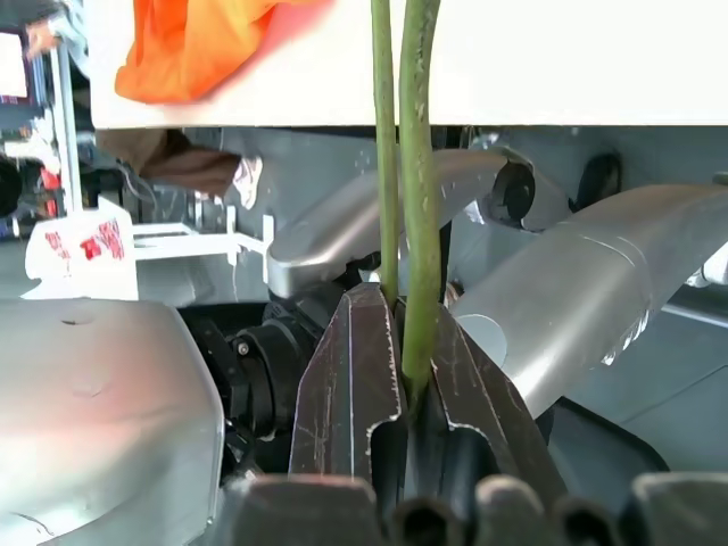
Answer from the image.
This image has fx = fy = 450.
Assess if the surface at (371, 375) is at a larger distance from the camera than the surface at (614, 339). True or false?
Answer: false
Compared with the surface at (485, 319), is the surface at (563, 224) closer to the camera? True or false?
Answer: false
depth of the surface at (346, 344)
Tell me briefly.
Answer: The surface at (346, 344) has a depth from the camera of 0.07 meters.
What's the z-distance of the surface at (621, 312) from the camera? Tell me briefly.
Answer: From where the picture was taken, the surface at (621, 312) is about 0.31 meters away.
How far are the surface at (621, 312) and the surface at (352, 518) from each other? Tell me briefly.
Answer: Between the surface at (621, 312) and the surface at (352, 518), the distance is 0.32 meters.
